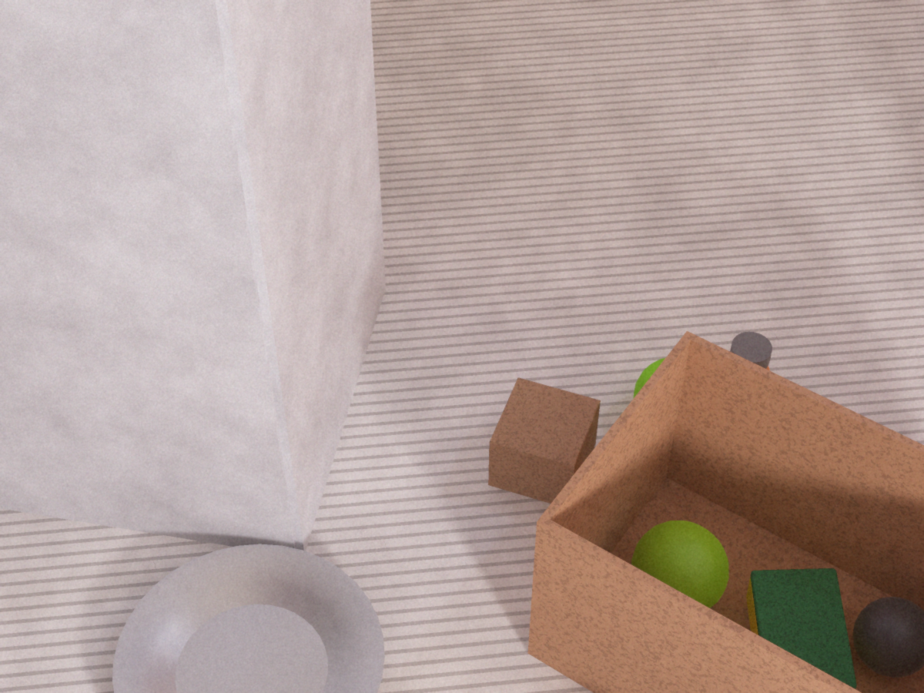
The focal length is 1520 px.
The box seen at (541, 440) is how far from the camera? About 116.6 centimeters
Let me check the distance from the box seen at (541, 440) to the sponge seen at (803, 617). About 23.5 centimeters
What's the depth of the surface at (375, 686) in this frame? About 106.9 centimeters
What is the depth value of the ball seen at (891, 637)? About 105.8 centimeters
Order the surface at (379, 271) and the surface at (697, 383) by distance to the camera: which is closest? The surface at (697, 383)
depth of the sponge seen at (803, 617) About 107.5 centimeters
